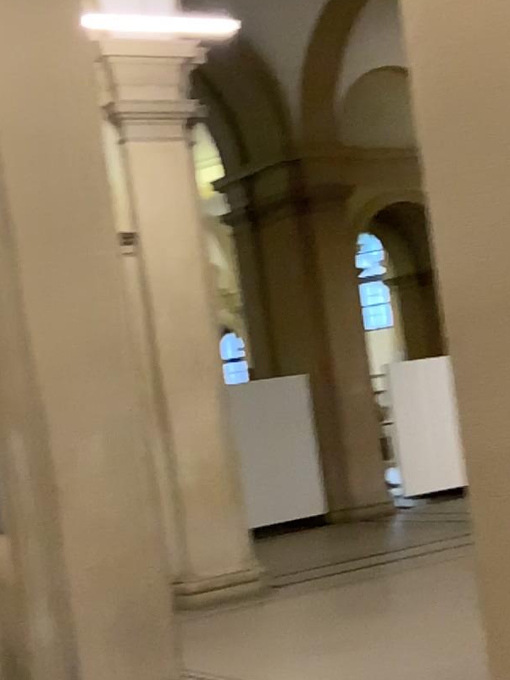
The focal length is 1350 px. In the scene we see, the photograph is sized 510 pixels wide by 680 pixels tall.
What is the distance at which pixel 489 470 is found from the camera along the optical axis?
3.37 meters

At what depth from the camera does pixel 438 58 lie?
3352mm

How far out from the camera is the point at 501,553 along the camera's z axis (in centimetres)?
336

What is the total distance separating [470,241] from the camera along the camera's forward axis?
333 centimetres
